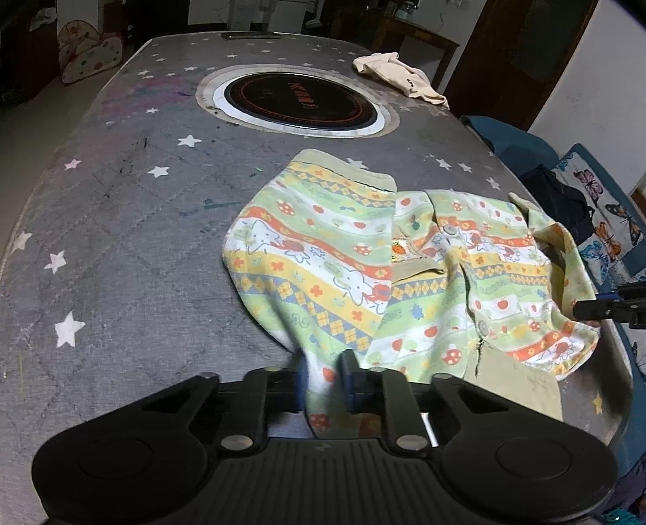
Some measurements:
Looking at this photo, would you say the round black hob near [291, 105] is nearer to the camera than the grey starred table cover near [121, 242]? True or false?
false

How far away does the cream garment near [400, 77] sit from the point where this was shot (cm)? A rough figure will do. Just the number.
50

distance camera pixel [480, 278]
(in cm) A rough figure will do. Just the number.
23

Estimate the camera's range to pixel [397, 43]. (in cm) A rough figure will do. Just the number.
226

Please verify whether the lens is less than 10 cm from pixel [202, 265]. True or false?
false

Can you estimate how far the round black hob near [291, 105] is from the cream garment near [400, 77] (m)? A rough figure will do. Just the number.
0.30

